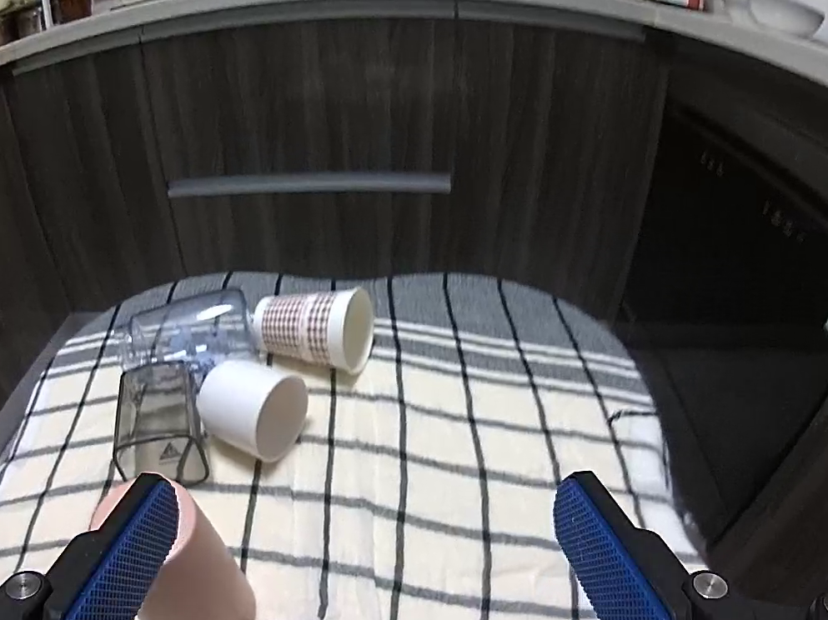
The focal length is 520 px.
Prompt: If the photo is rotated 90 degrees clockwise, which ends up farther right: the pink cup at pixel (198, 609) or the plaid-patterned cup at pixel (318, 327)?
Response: the plaid-patterned cup

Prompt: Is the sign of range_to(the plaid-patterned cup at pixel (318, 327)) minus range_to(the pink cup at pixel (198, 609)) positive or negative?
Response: positive

